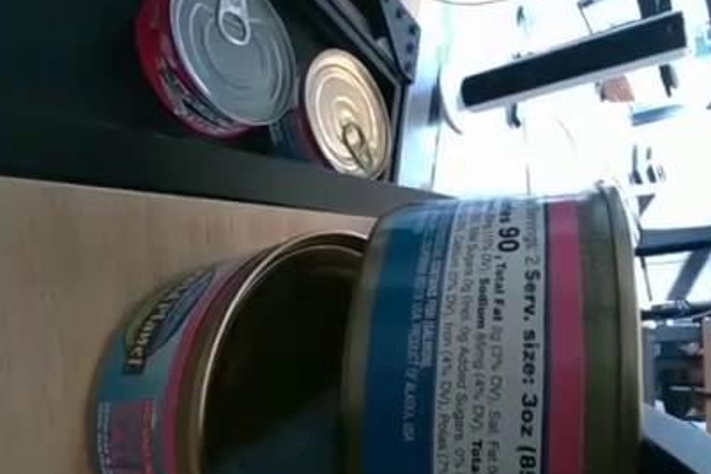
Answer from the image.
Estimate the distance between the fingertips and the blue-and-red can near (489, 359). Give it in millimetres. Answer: It's 29 millimetres.
